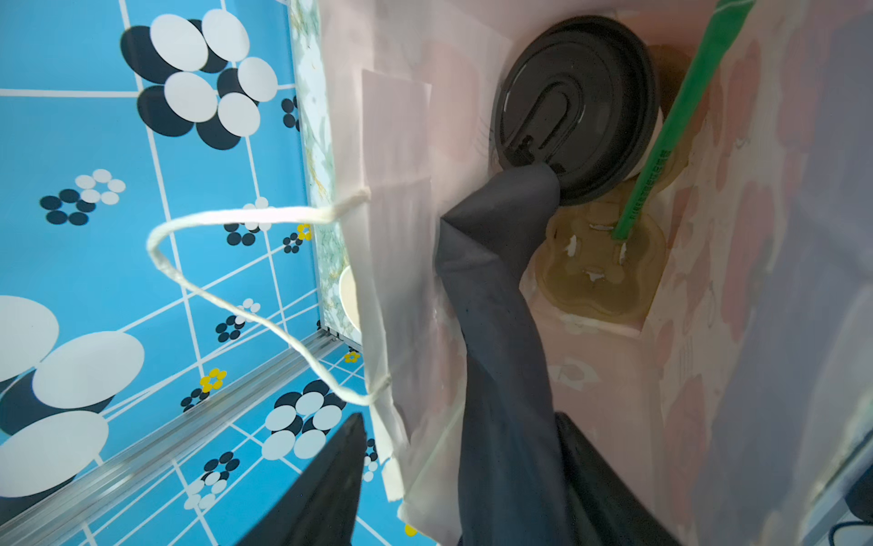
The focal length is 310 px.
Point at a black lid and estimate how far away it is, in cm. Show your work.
Position in the image: (577, 99)
Endpoints: (515, 65), (645, 149)
Apparent span = sqrt((645 - 515)**2 + (149 - 65)**2) = 155 px
Actual span ~ 7.4 cm
Distance = focal length * actual span / apparent span = 310 * 7.4 / 155 = 14.8 cm
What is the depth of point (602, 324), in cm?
28.3
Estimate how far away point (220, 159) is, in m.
0.434
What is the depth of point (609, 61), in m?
0.135
